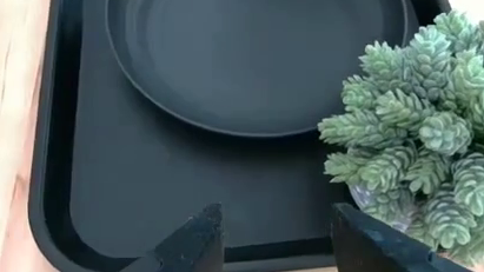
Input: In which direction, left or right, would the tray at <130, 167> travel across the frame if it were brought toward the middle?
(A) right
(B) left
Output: A
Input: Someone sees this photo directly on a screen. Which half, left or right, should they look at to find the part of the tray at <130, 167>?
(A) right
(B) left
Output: B
